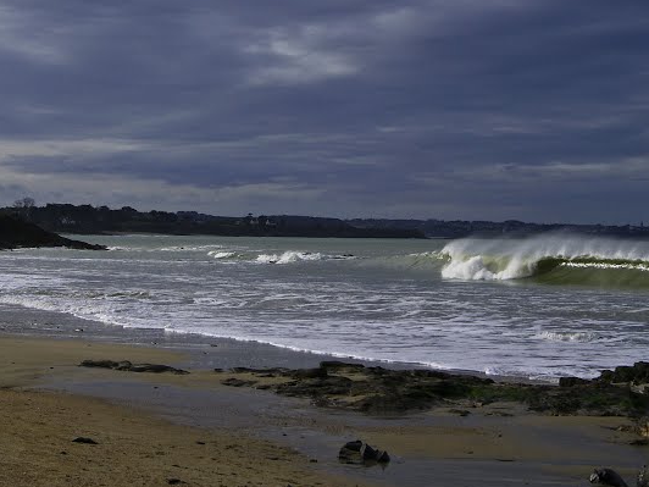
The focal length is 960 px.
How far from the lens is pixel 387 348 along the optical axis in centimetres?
1557

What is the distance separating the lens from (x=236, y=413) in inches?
389

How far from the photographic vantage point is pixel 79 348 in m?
15.3

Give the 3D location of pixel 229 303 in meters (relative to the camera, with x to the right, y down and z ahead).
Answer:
(-2.44, 1.55, 24.95)

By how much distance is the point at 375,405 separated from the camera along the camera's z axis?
1018 centimetres

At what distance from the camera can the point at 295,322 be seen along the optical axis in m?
19.8

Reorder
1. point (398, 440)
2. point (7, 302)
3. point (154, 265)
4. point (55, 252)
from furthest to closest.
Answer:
point (55, 252) → point (154, 265) → point (7, 302) → point (398, 440)

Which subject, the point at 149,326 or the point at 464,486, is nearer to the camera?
the point at 464,486

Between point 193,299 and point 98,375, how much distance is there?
13.9 m

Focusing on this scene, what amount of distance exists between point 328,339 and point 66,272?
26973mm

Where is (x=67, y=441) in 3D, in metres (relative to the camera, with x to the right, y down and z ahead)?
(-2.04, 1.57, 7.71)

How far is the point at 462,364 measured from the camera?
13.7 metres

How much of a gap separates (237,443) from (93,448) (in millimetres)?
1299

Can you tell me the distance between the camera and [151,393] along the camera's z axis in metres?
11.0

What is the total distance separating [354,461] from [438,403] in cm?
294

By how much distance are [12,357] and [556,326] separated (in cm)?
993

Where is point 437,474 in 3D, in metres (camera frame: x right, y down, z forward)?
(0.86, 1.76, 7.30)

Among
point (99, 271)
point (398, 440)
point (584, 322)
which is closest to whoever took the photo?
point (398, 440)

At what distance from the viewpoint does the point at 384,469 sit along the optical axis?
7.43m

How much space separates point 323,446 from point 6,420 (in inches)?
108

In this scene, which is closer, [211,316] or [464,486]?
[464,486]

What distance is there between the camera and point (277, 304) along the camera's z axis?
24475mm

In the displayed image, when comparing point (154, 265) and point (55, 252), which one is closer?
point (154, 265)
